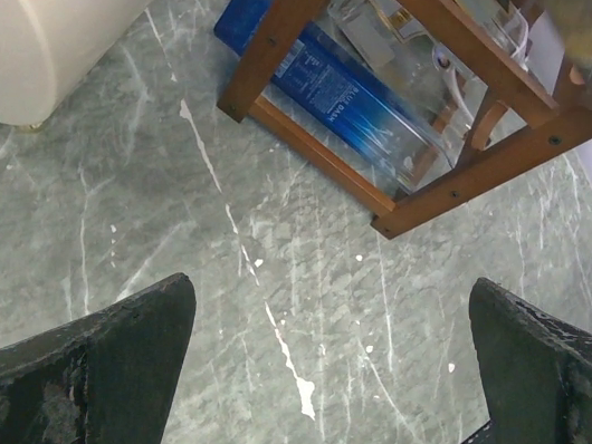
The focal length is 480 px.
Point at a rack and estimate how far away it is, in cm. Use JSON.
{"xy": [565, 122], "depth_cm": 33.4}
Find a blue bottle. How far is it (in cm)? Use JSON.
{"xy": [322, 77], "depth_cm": 45.9}
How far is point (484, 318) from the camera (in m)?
0.130
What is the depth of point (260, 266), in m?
0.457
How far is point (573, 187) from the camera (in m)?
0.757
